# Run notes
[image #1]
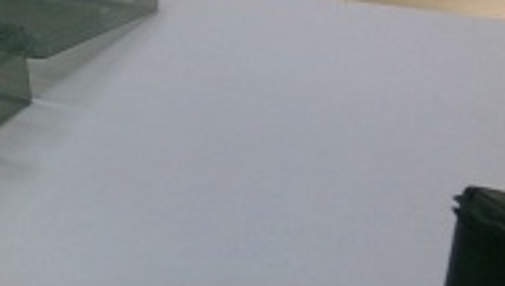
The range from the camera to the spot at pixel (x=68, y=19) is 14.8in.
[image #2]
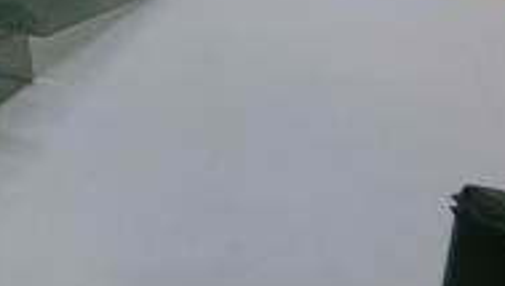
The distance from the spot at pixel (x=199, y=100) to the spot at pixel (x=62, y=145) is 2.8in.
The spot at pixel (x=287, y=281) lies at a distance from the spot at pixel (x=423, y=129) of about 4.3in.
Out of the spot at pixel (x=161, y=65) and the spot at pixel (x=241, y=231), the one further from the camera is the spot at pixel (x=161, y=65).
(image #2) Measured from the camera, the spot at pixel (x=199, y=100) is 11.1in away.
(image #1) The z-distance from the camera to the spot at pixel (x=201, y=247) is 8.4in.
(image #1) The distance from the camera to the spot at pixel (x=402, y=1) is 18.9in.
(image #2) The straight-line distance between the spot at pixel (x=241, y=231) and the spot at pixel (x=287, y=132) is 2.6in.
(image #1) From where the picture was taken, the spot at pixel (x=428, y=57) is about 13.7in away.
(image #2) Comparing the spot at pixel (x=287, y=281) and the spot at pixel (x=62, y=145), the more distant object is the spot at pixel (x=62, y=145).
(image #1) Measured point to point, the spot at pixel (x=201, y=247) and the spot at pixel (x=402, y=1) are 12.9in apart.
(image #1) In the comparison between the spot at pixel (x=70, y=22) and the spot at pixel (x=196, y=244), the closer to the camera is the spot at pixel (x=196, y=244).
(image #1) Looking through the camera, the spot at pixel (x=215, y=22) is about 15.1in away.
